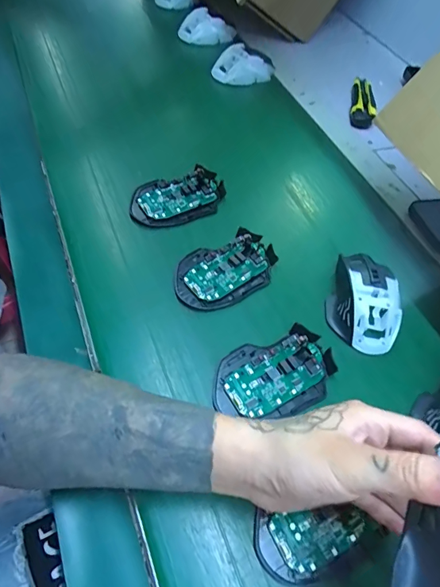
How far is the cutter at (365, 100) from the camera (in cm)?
65.2
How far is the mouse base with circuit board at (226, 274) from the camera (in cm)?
41.6
